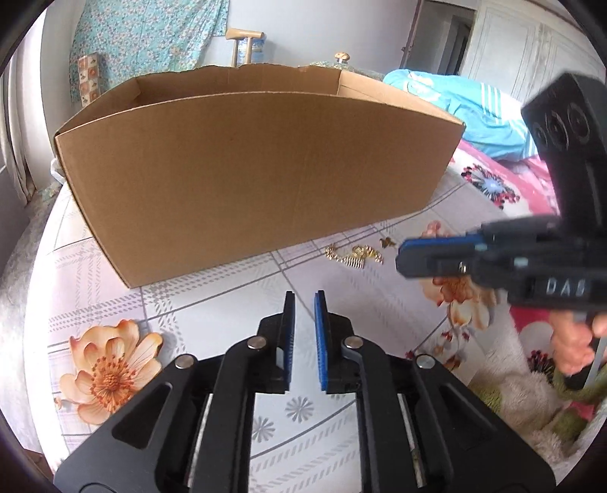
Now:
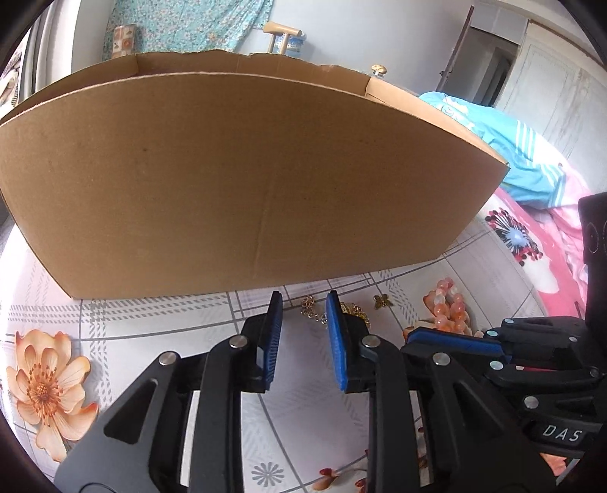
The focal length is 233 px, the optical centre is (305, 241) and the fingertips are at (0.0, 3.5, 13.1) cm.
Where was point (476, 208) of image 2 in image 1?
[445, 165]
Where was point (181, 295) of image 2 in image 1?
[234, 261]
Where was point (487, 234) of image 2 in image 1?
[464, 185]
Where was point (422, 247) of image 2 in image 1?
[410, 201]
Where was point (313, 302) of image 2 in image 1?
[334, 249]
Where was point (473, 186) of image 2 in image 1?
[440, 148]
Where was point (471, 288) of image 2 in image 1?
[457, 229]
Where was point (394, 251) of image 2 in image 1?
[388, 202]
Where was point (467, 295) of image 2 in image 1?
[455, 233]
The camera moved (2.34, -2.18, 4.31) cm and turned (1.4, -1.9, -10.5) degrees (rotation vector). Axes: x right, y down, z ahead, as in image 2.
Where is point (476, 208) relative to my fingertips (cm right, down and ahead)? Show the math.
Same point in image 1: (445, 165)
Lens distortion: too large to triangulate
Depth ≈ 14.2 cm
Right of the camera ≈ 13.1 cm
Down from the camera ≈ -2.5 cm
From the fingertips = (right, down, depth) − fingertips = (13.1, -2.5, 14.2) − (0.0, 3.5, 13.1) = (13.1, -6.0, 1.1) cm
Between the fingers? no
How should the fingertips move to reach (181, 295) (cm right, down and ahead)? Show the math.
Same point in image 1: (234, 261)
Lens distortion: too large to triangulate
Depth ≈ 11.6 cm
Right of the camera ≈ -7.0 cm
Down from the camera ≈ 3.1 cm
From the fingertips = (right, down, depth) − fingertips = (-7.0, 3.1, 11.6) − (0.0, 3.5, 13.1) = (-7.0, -0.4, -1.5) cm
Between the fingers? no
